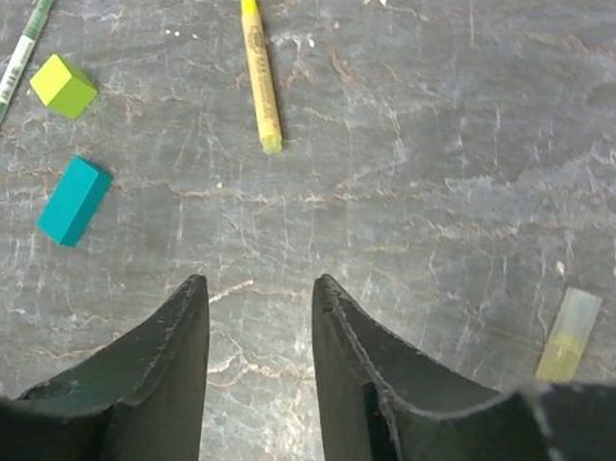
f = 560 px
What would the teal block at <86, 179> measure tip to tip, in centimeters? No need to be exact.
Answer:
5 centimeters.
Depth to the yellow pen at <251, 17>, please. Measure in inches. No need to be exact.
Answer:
12 inches.
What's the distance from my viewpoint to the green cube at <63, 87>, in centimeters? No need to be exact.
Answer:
33 centimeters.
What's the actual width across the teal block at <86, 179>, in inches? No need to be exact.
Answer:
1 inch.
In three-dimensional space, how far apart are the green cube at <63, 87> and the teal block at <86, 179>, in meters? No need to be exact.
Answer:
0.06 meters.
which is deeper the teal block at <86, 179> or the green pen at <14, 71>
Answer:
The green pen.
